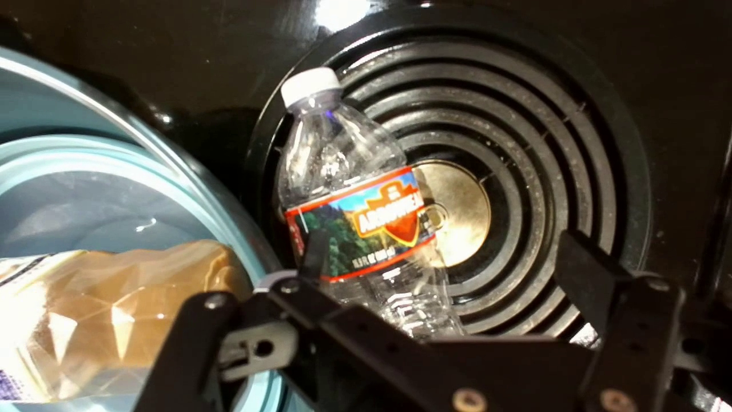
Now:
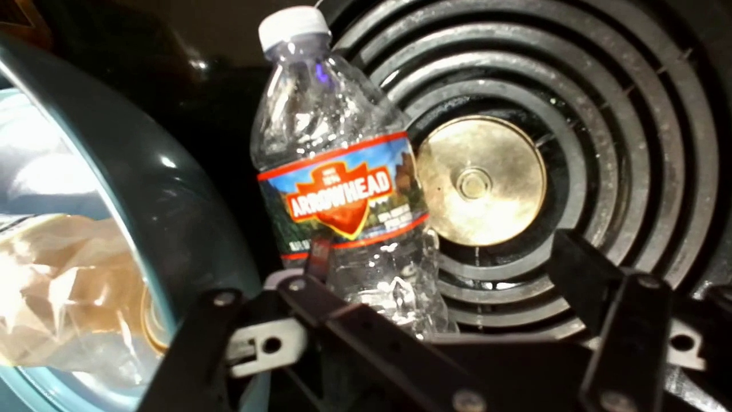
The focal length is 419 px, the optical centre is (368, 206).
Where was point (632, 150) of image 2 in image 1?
[552, 181]
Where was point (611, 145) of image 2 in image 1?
[536, 178]
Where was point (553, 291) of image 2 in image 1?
[504, 300]
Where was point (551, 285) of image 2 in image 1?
[503, 294]
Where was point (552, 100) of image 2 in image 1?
[489, 145]
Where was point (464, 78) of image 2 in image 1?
[418, 130]
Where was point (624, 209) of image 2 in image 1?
[552, 227]
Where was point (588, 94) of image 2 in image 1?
[515, 139]
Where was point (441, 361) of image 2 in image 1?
on the gripper
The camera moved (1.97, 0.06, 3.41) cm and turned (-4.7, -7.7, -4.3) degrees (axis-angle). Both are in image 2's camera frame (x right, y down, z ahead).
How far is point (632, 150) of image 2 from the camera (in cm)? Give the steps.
Match in image 1: (552, 181)
Lens distortion: small
Corrected for the turn = (552, 181) rotated by (4.7, 7.7, 4.3) degrees = (628, 160)
Parallax in y = 160 - 150 = 10 px
Pixels from centre = 160 - 206 = -46 px
Depth = (focal length * move down - pixels from centre * move ahead) / parallax = (419 * 0.06 - (-46) * 3.41) / 10 = (25.14 - (-156.86)) / 10 = 182 / 10 = 18.2 cm
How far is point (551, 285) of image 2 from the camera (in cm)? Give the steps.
Match in image 1: (503, 294)
Lens distortion: small
Corrected for the turn = (503, 294) rotated by (4.7, 7.7, 4.3) degrees = (560, 275)
Parallax in y = 275 - 285 = -10 px
Pixels from centre = 275 - 206 = 69 px
Depth = (focal length * move down - pixels from centre * move ahead) / parallax = (419 * 0.06 - 69 * 3.41) / (-10) = (25.14 - 235.29) / (-10) = -210.15 / (-10) = 21.0 cm
